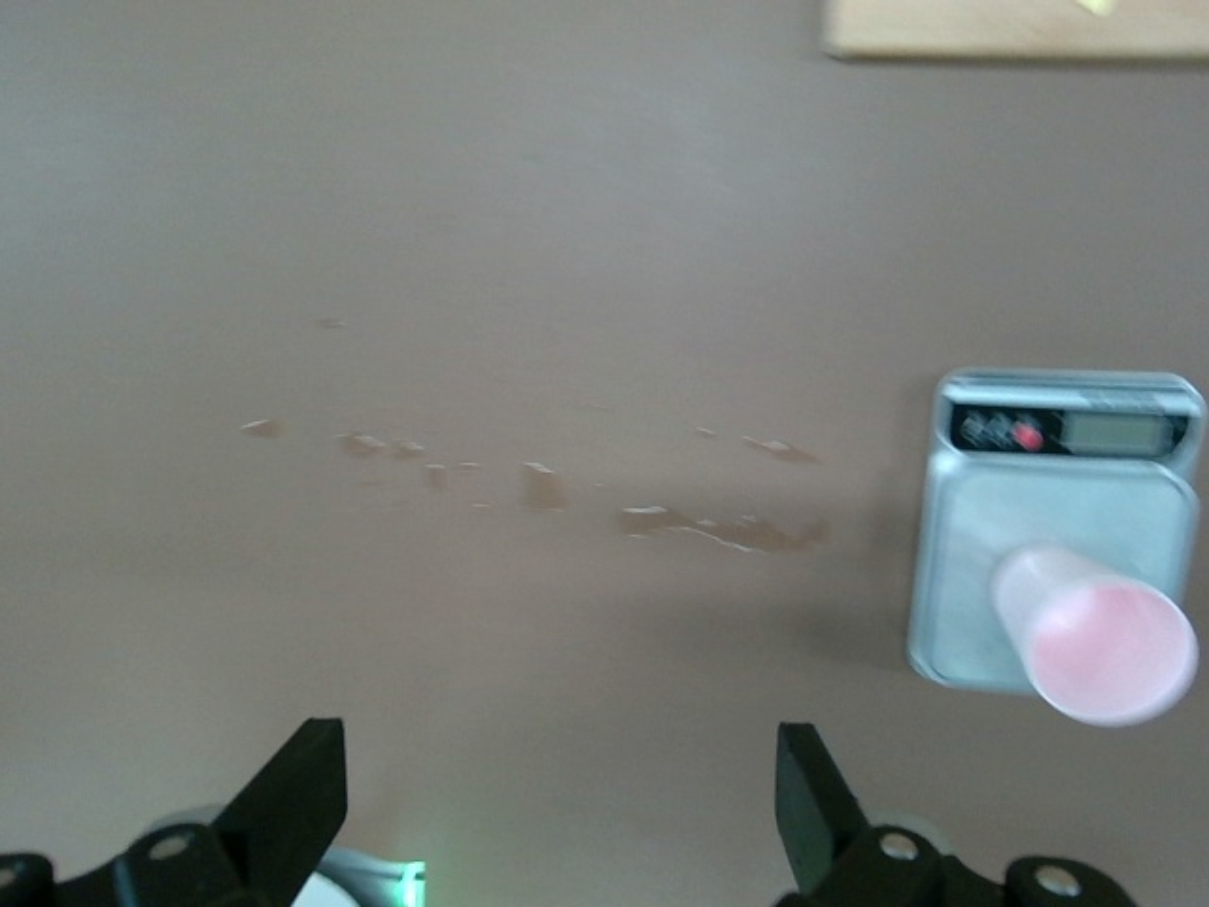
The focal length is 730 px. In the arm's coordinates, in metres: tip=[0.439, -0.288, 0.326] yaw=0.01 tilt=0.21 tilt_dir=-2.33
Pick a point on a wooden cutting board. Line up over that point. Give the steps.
Wooden cutting board: at (926, 29)
Where the gripper would land: (668, 435)
Error right in the picture ≈ 0.146 m
Error up in the picture ≈ 0.237 m
Picture right, in the arm's axes = (cos(yaw), sin(yaw)) = (cos(0.01), sin(0.01)) = (1.000, 0.010)
Picture up, in the arm's axes = (-sin(yaw), cos(yaw)) = (-0.010, 1.000)
Move = error right × picture right + error up × picture up = 0.146 × (1.000, 0.010) + 0.237 × (-0.010, 1.000) = (0.144, 0.238) m
New position = tip + move = (0.439, -0.288) + (0.144, 0.238) = (0.583, -0.050) m
Distance to move = √(0.144² + 0.238²) = 0.278 m
Lined up to begin with (within 0.02 m)? 0.278 ≥ 0.02, so no
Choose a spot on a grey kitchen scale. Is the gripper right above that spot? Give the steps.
Grey kitchen scale: at (1077, 462)
Where the gripper would land: (668, 435)
Error right in the picture ≈ 0.245 m
Error up in the picture ≈ -0.008 m
Picture right, in the arm's axes = (cos(yaw), sin(yaw)) = (cos(0.01), sin(0.01)) = (1.000, 0.010)
Picture up, in the arm's axes = (-sin(yaw), cos(yaw)) = (-0.010, 1.000)
Move = error right × picture right + error up × picture up = 0.245 × (1.000, 0.010) + (-0.008) × (-0.010, 1.000) = (0.245, -0.006) m
New position = tip + move = (0.439, -0.288) + (0.245, -0.006) = (0.684, -0.294) m
Distance to move = √(0.245² + (-0.006)²) = 0.245 m
Lined up (within 0.02 m)? 0.245 ≥ 0.02, so no
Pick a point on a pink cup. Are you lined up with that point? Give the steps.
Pink cup: at (1106, 647)
Where the gripper would land: (668, 435)
Error right in the picture ≈ 0.220 m
Error up in the picture ≈ -0.075 m
Picture right, in the arm's axes = (cos(yaw), sin(yaw)) = (cos(0.01), sin(0.01)) = (1.000, 0.010)
Picture up, in the arm's axes = (-sin(yaw), cos(yaw)) = (-0.010, 1.000)
Move = error right × picture right + error up × picture up = 0.220 × (1.000, 0.010) + (-0.075) × (-0.010, 1.000) = (0.221, -0.073) m
New position = tip + move = (0.439, -0.288) + (0.221, -0.073) = (0.660, -0.361) m
Distance to move = √(0.221² + (-0.073)²) = 0.233 m
Lined up (within 0.02 m)? 0.233 ≥ 0.02, so no
